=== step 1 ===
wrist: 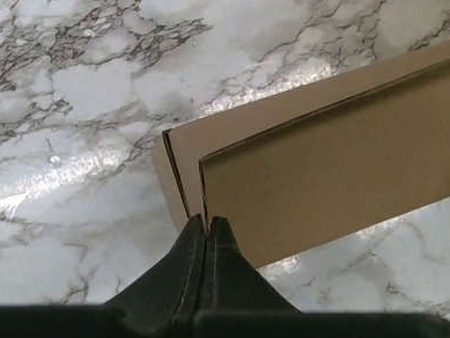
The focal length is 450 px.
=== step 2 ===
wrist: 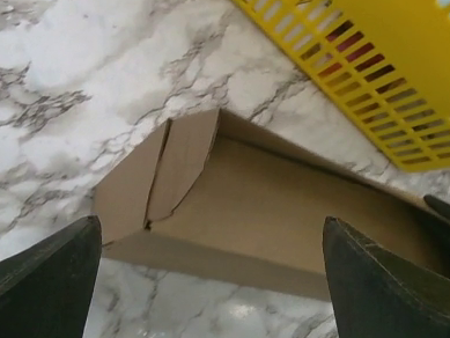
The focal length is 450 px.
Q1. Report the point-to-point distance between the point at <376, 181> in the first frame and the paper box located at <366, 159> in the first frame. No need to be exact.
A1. 9 mm

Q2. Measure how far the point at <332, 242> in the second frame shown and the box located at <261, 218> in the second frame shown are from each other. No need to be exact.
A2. 106 mm

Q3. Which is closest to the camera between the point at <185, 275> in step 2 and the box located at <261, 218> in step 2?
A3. the box located at <261, 218> in step 2

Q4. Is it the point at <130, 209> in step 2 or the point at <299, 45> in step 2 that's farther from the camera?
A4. the point at <299, 45> in step 2

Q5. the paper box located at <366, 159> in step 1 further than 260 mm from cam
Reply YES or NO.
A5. NO

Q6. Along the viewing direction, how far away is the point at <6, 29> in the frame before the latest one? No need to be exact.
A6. 327 mm

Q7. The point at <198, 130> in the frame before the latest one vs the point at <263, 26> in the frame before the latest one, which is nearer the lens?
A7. the point at <198, 130> in the frame before the latest one

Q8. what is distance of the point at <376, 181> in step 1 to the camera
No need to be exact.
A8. 182 mm

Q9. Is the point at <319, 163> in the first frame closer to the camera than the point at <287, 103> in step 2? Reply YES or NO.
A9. YES

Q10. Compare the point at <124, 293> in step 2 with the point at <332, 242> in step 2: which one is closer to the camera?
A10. the point at <332, 242> in step 2

